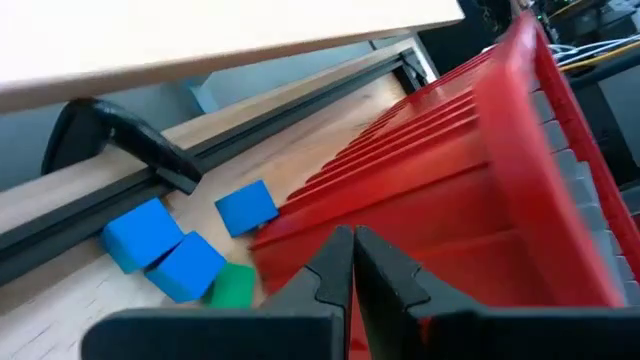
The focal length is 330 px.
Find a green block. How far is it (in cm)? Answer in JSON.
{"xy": [230, 294], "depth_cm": 21.8}
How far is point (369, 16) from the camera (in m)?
0.457
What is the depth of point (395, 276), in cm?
6.9
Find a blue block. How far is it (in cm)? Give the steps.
Position in the image: (247, 209)
Opposite edges: (223, 220), (269, 197)
Apparent size = √((269 - 223)² + (220 - 197)²) = 51 px
Actual size ≈ 4.0 cm
Distance = focal length × actual size / apparent size = 330 × 4.0 / 51 = 25.9 cm
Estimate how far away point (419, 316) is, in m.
0.053
